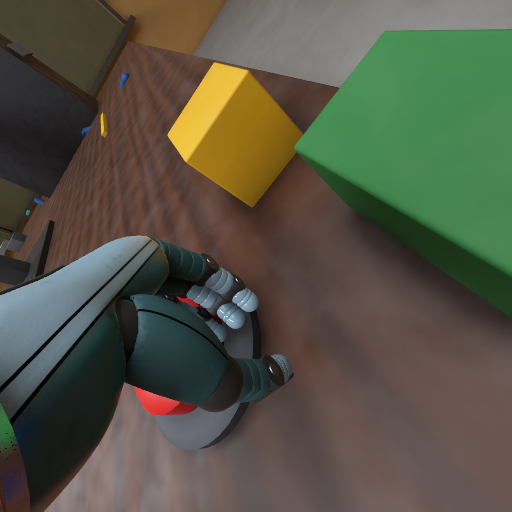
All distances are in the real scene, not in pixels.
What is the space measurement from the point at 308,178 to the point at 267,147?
3.9 cm

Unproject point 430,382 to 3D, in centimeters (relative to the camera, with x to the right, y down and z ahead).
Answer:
(7.1, 5.1, 11.3)

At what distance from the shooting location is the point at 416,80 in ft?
0.317

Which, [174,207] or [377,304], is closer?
[377,304]

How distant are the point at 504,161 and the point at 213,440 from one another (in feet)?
0.618

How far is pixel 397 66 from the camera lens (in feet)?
0.343

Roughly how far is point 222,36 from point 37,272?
10.642 feet

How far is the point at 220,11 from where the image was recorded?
3377mm

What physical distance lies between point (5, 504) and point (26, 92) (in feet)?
5.748

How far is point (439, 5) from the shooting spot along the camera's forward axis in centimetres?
114.7

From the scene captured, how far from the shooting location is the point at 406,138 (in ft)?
0.299

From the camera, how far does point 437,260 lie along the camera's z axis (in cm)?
11.0

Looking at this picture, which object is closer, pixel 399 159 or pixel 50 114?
pixel 399 159

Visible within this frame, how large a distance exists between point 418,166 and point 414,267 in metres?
0.063

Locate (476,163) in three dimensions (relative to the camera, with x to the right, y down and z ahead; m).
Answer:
(0.059, -0.025, 0.074)

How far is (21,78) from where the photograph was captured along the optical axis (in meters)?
1.221

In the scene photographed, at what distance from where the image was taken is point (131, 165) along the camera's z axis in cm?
56.7

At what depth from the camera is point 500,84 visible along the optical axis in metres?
0.077

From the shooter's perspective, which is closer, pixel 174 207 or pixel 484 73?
pixel 484 73

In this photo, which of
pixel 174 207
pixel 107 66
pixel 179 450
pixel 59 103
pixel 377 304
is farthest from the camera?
pixel 107 66

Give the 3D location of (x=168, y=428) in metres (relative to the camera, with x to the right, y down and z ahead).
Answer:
(-0.059, 0.117, 0.189)

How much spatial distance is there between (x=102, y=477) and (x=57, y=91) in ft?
5.336

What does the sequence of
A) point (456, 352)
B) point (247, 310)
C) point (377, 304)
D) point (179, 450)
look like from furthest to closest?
point (179, 450), point (247, 310), point (377, 304), point (456, 352)
